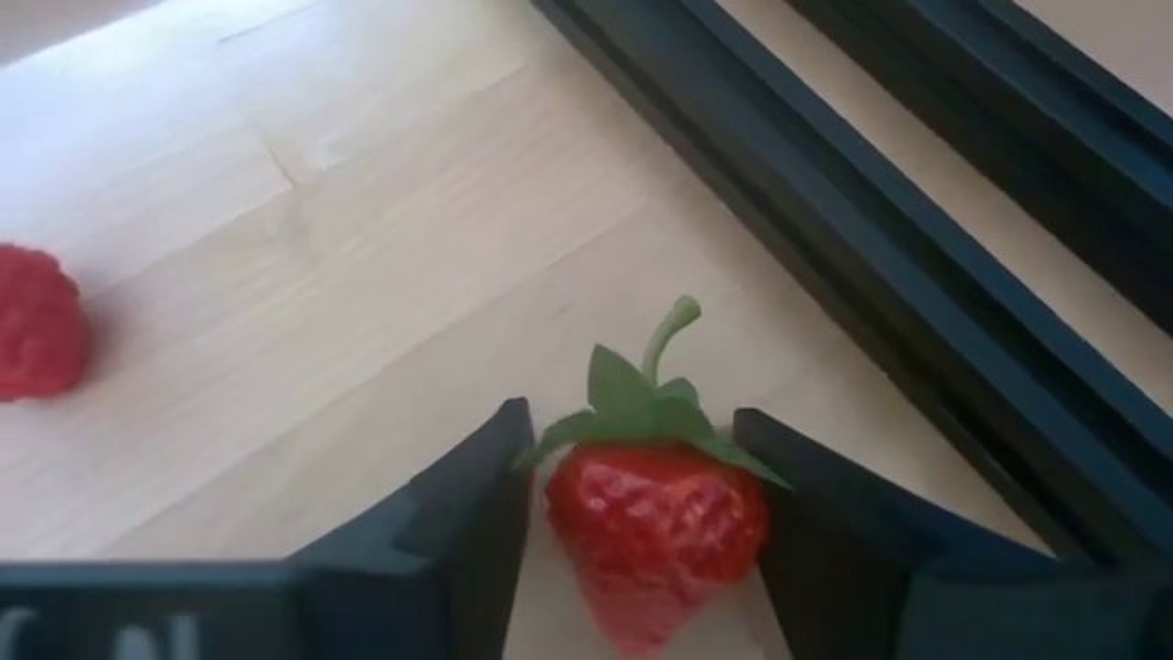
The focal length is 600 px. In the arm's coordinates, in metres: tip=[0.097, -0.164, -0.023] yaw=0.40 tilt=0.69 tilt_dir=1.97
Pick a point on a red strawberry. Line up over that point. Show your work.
Red strawberry: at (655, 523)
Going straight down, the gripper lands at: (646, 433)
Error right in the image ≈ 0.000 m
Error up in the image ≈ -0.016 m
Image right, in the arm's axes = (cos(yaw), sin(yaw)) = (cos(0.40), sin(0.40)) = (0.921, 0.389)
Image up, in the arm's axes = (-sin(yaw), cos(yaw)) = (-0.389, 0.921)
Move = error right · image right + error up · image up = 0.000 · (0.921, 0.389) + (-0.016) · (-0.389, 0.921) = (0.006, -0.015) m
New position = tip + move = (0.097, -0.164) + (0.006, -0.015) = (0.103, -0.179) m
Distance to move = √(0.006² + (-0.015)²) = 0.016 m
Lined up before the move (within 0.02 m)? 0.016 < 0.02, so yes
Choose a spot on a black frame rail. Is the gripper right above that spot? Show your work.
Black frame rail: at (862, 239)
Going straight down, the gripper lands at: (646, 433)
Error right in the image ≈ 0.042 m
Error up in the image ≈ 0.036 m
Image right, in the arm's axes = (cos(yaw), sin(yaw)) = (cos(0.40), sin(0.40)) = (0.921, 0.389)
Image up, in the arm's axes = (-sin(yaw), cos(yaw)) = (-0.389, 0.921)
Move = error right · image right + error up · image up = 0.042 · (0.921, 0.389) + 0.036 · (-0.389, 0.921) = (0.025, 0.049) m
New position = tip + move = (0.097, -0.164) + (0.025, 0.049) = (0.122, -0.115) m
Distance to move = √(0.025² + 0.049²) = 0.055 m
Lined up (within 0.02 m)? 0.055 ≥ 0.02, so no
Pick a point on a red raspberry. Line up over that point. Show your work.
Red raspberry: at (30, 321)
Going straight down, the gripper lands at: (646, 433)
Error right in the image ≈ -0.113 m
Error up in the image ≈ 0.020 m
Image right, in the arm's axes = (cos(yaw), sin(yaw)) = (cos(0.40), sin(0.40)) = (0.921, 0.389)
Image up, in the arm's axes = (-sin(yaw), cos(yaw)) = (-0.389, 0.921)
Move = error right · image right + error up · image up = -0.113 · (0.921, 0.389) + 0.020 · (-0.389, 0.921) = (-0.112, -0.026) m
New position = tip + move = (0.097, -0.164) + (-0.112, -0.026) = (-0.015, -0.190) m
Distance to move = √((-0.112)² + (-0.026)²) = 0.115 m
Lined up before the move (within 0.02 m)? 0.115 ≥ 0.02, so no
